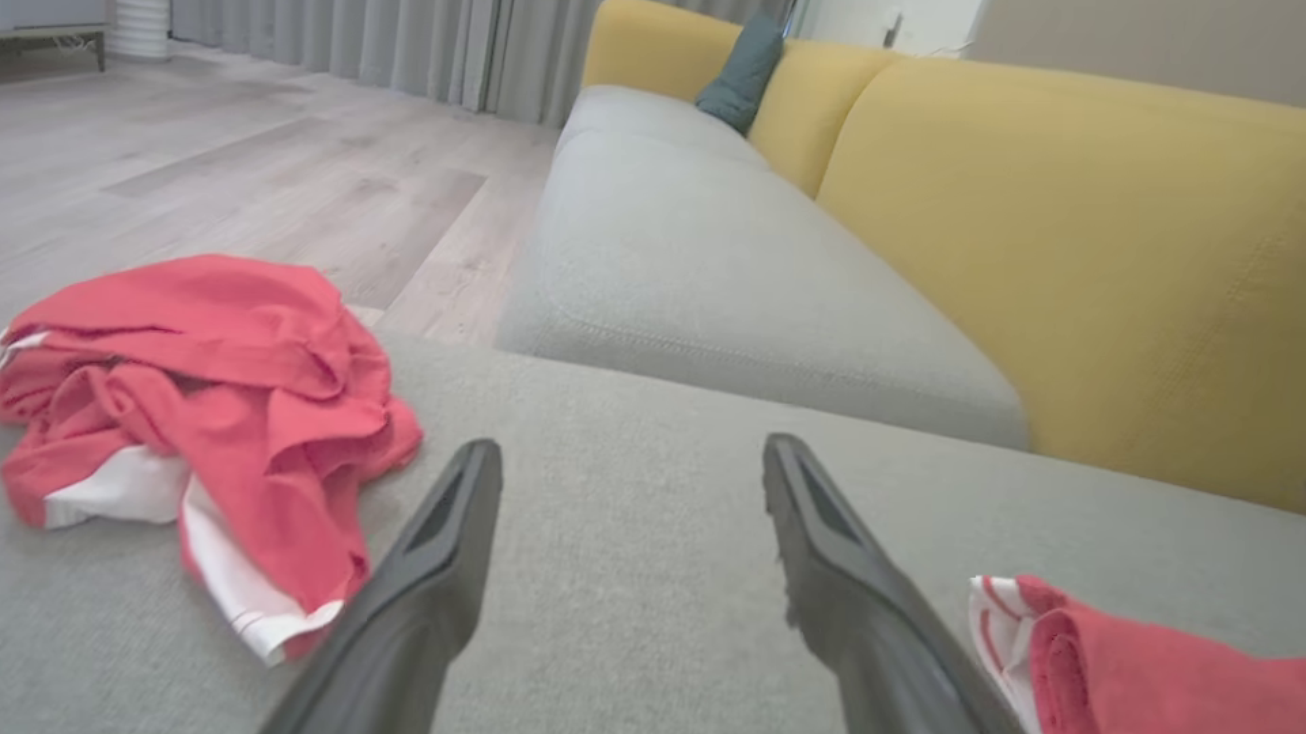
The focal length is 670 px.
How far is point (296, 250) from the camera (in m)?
1.406
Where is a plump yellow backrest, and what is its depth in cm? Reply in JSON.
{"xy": [1204, 257], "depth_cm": 59.0}
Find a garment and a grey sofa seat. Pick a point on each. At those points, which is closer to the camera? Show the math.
Garment: at (189, 379), depth: about 27.1 cm
Grey sofa seat: at (697, 280), depth: about 69.9 cm
Comparison: 27.1 < 69.9
Closer to the camera: garment
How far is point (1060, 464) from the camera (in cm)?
50.4
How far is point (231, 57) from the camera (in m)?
3.120
